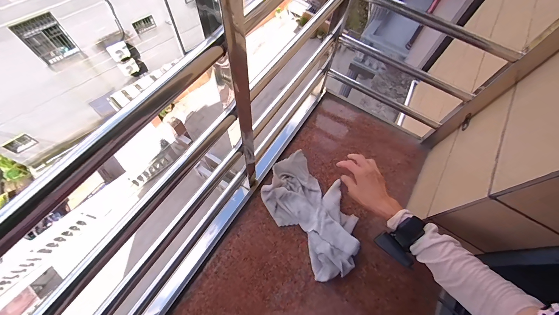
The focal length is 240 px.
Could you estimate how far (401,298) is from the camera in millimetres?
516

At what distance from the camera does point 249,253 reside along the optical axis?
0.544 m

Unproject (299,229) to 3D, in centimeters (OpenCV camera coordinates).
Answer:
(4.8, 16.9, 56.6)

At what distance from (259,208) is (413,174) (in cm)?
40.6

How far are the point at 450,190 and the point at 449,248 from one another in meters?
0.277

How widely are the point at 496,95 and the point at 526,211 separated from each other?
0.800 feet

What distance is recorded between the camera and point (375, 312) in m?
0.501

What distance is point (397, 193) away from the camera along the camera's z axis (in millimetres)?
617

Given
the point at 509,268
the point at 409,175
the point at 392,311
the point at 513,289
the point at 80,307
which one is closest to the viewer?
the point at 513,289

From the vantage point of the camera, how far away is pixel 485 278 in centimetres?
33.8

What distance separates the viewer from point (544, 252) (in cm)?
36.8

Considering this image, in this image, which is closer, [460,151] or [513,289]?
[513,289]

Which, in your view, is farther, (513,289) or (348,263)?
(348,263)

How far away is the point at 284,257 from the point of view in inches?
21.38

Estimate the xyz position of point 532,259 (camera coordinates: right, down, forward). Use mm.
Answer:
(403, 162, 382)

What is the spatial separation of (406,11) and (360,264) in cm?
53.0

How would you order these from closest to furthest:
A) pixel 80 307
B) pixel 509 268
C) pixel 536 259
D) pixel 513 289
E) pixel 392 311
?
pixel 513 289
pixel 536 259
pixel 509 268
pixel 392 311
pixel 80 307

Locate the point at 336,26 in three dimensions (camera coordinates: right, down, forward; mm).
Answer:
(128, -296, 542)

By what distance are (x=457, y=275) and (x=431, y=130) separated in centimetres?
38.2

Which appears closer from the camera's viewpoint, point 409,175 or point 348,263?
point 348,263

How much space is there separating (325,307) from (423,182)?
362mm

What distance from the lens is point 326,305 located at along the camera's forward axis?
19.74 inches

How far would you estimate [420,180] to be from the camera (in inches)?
23.38
